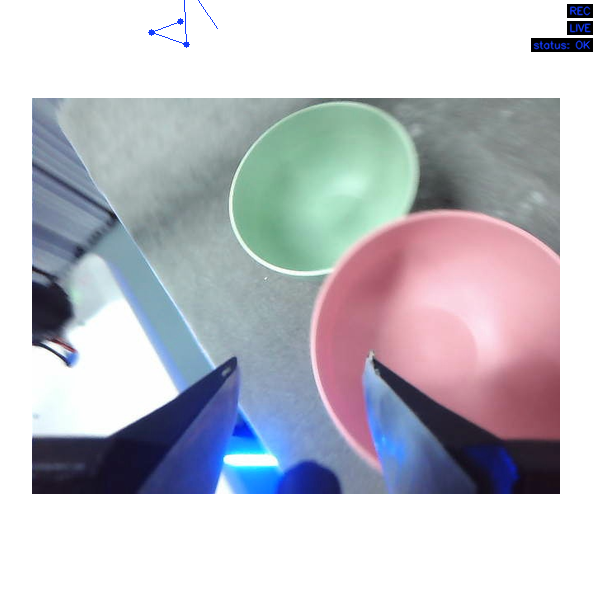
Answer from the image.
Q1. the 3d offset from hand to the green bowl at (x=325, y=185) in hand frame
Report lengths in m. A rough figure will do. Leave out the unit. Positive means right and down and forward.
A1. (0.02, -0.04, 0.25)

